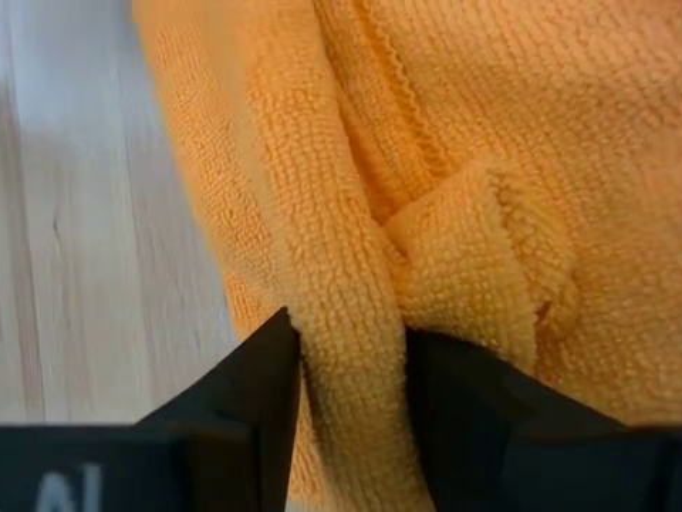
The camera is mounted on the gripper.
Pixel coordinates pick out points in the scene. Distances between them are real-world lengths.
How far are the spot at <519, 29> and the spot at <672, 333> from each other? Answer in a sentence.
Answer:
I'd say 0.064 m.
How far away does the orange towel located at <350, 305> sit from the point where this was shot? Answer in a sentence.
Answer:
That's 0.087 m.
How far does the spot at <486, 86> lie from the point of view of this shot? Answer in a sentence.
Answer:
The spot at <486, 86> sits about 0.097 m away.
Say the depth of the spot at <672, 333>. Answer in a sentence.
Answer:
The depth is 0.084 m.
Compare the spot at <20, 114> with the spot at <519, 29>: which one is closer to the camera? Answer in a sentence.
Answer:
It's the spot at <519, 29>.
